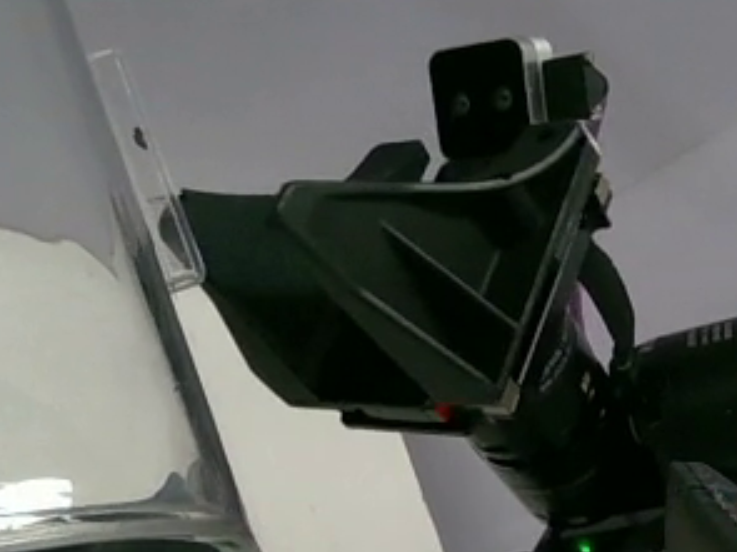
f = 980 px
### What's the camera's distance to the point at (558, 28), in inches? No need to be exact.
27 inches

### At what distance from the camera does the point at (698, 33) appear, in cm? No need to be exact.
75 centimeters

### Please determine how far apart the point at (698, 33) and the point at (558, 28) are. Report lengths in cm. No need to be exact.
13 centimeters

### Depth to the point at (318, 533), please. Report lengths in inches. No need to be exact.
30 inches

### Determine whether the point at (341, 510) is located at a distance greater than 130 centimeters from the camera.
no

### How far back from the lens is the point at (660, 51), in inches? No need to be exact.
30 inches

